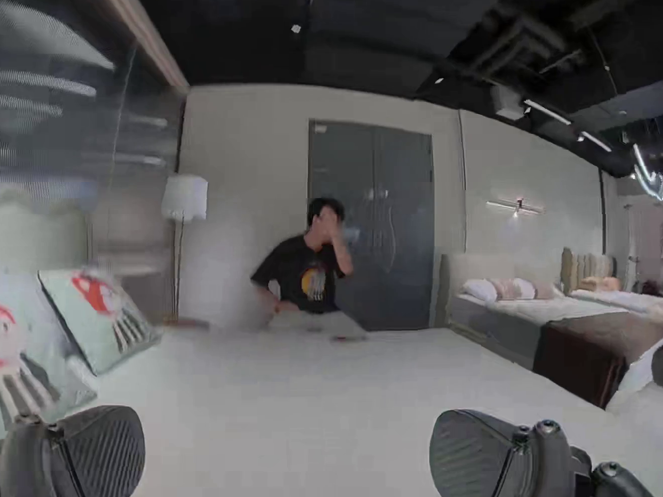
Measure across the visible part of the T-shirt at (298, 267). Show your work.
Real size ~ 44.1 cm
Endpoints: (270, 253), (335, 287)
Size in pixels = sqrt((335 - 270)**2 + (287 - 253)**2) = 73 px
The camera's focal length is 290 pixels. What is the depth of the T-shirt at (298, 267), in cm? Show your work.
Depth = focal length * real size / size in pixels = 290 * 44.1 / 73 = 175.2 cm
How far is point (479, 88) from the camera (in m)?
2.787
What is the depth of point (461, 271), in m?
2.741
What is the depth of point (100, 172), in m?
1.441
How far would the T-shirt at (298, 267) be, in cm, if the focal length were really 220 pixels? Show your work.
Depth = focal length * real size / size in pixels = 220 * 44.1 / 73 = 132.9 cm
